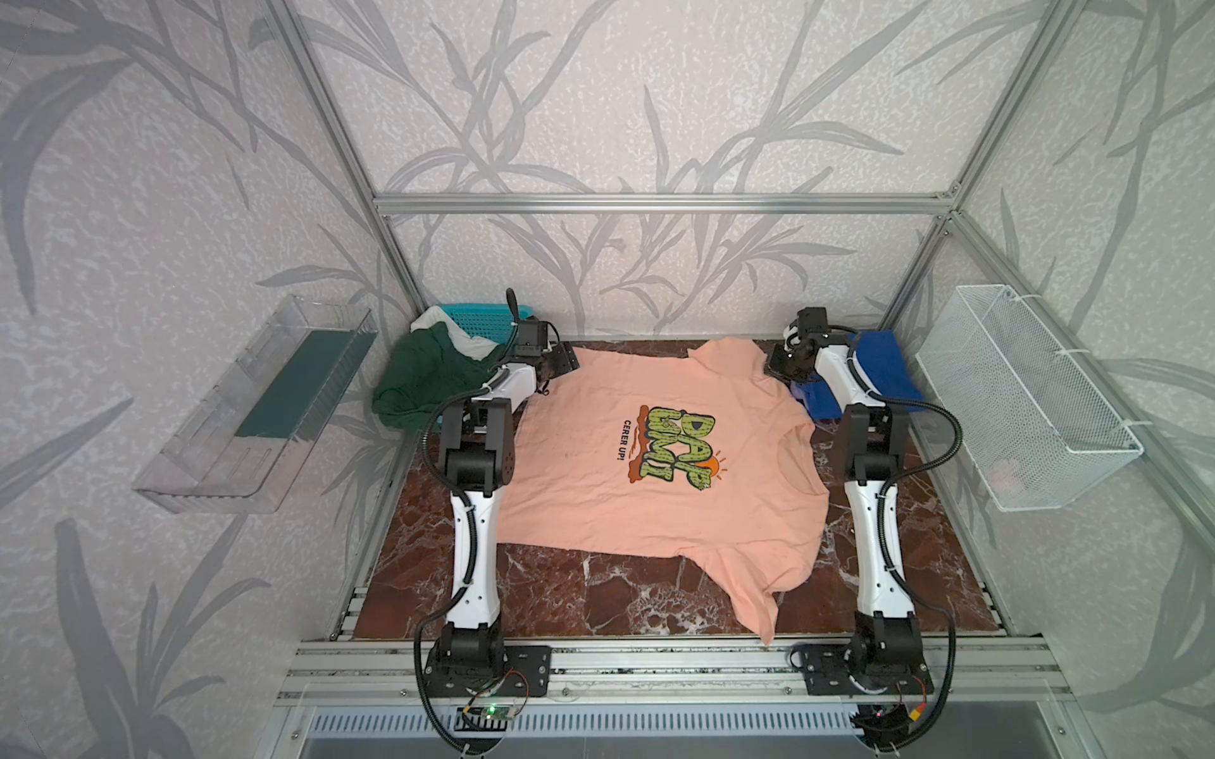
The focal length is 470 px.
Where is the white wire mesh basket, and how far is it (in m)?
(1025, 391), 0.664 m
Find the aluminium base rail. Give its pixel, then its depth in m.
(988, 700), 0.740 m
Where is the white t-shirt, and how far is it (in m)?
(477, 348), 1.210 m
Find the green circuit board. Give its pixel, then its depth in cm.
(480, 712), 71.7 cm
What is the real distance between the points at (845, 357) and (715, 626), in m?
0.53
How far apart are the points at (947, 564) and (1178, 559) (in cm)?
31.9
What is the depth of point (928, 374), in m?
0.91
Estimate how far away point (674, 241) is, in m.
1.07
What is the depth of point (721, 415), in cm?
108.9
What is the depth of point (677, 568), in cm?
86.3
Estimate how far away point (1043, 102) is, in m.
0.78
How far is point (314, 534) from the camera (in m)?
0.82
